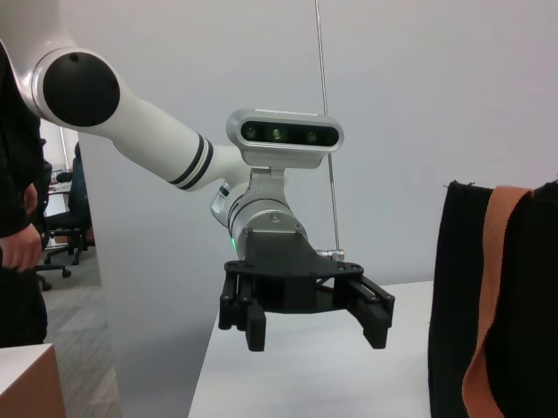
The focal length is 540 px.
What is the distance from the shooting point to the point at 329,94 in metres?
0.821

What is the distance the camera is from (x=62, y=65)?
416mm

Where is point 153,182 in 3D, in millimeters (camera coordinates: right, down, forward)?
(-195, -41, 840)

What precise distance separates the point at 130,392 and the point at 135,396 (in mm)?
11

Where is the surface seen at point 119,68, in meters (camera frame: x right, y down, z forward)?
(-0.238, -0.212, 0.816)

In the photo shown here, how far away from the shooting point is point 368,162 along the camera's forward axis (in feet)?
2.743

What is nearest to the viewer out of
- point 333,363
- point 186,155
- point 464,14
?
point 186,155

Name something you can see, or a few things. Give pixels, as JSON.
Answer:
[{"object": "bag", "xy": [529, 288]}]

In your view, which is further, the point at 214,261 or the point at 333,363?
the point at 214,261

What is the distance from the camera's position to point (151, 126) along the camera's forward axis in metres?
0.490

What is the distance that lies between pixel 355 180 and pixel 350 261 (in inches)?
5.13

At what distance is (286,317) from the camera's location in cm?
73.9

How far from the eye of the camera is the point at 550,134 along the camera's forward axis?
829 mm

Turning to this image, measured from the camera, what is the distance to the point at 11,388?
3.429 feet

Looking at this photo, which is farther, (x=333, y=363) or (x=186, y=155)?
(x=333, y=363)

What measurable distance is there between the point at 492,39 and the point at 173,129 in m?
0.542

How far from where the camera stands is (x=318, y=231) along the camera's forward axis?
0.853 m

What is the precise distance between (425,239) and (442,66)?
267mm
